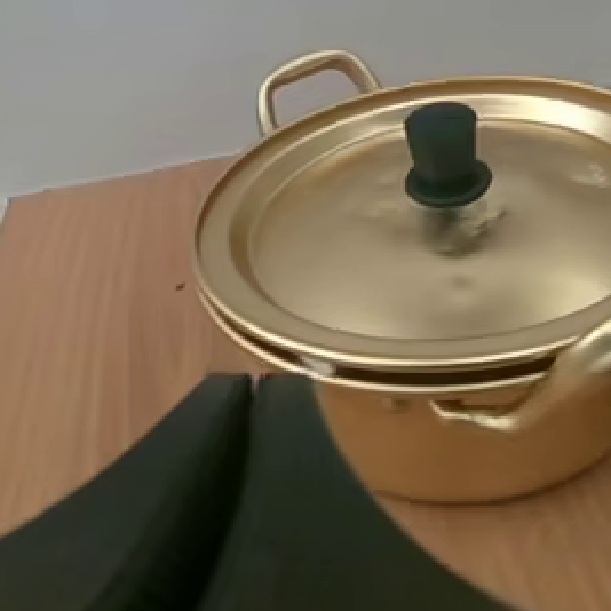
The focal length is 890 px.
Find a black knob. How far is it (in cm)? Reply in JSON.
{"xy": [445, 179], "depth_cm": 27.6}
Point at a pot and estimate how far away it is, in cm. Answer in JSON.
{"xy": [477, 255], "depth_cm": 25.7}
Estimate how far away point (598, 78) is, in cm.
50.0
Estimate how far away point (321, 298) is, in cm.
25.6
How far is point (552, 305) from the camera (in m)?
0.235
